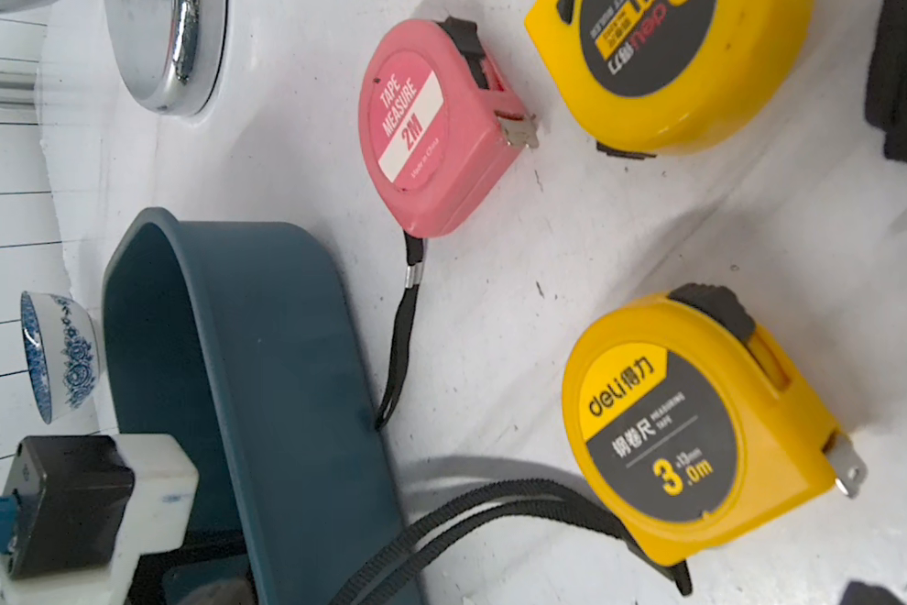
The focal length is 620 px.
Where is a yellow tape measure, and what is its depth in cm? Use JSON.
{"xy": [709, 441], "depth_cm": 13.1}
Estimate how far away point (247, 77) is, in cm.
32.5
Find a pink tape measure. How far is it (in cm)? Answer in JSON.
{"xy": [447, 127], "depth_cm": 18.6}
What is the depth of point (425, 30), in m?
0.189
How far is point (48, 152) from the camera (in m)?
0.722
